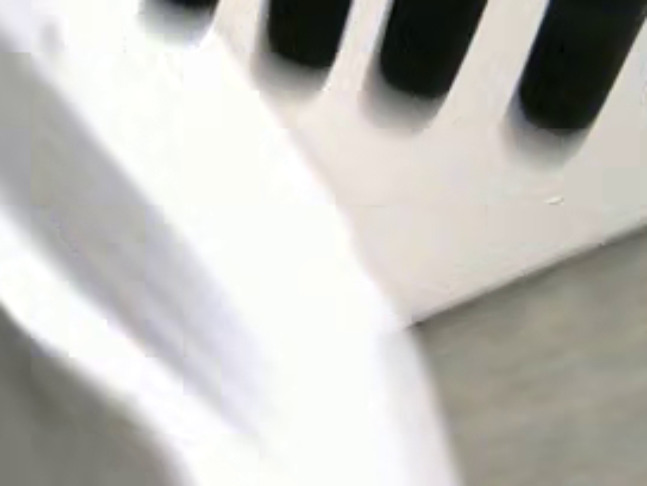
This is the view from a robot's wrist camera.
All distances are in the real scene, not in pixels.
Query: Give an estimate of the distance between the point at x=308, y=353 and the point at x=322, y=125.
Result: 0.266 metres.
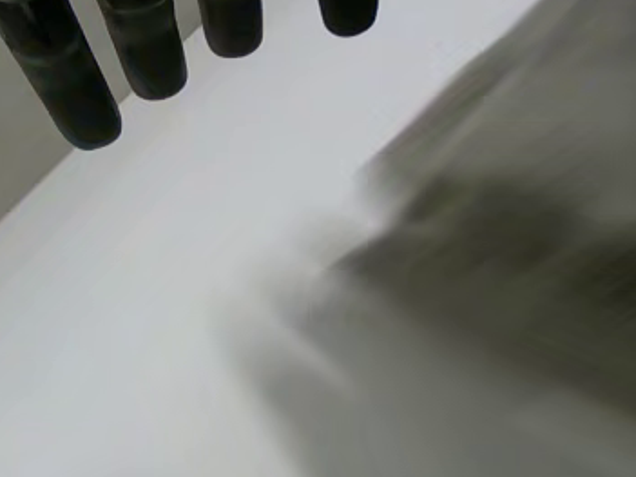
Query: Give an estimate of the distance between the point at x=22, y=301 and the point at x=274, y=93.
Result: 0.193 metres.
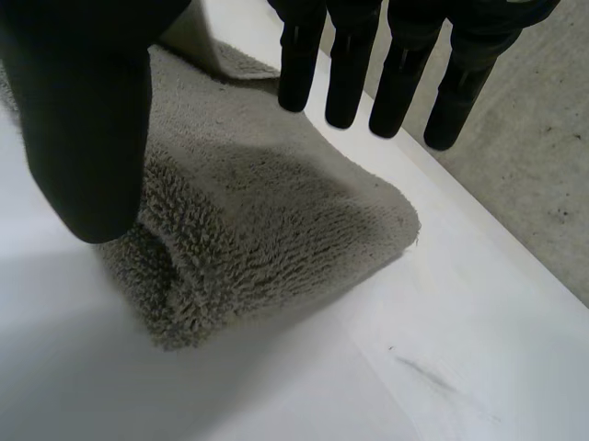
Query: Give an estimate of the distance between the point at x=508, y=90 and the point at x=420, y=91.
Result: 0.149 metres.
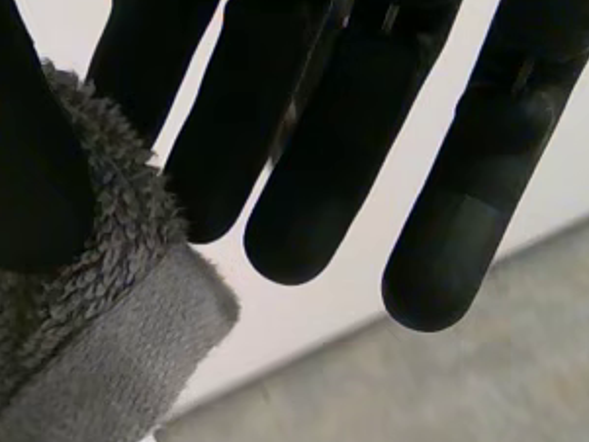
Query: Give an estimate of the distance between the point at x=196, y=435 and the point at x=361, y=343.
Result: 0.213 metres.
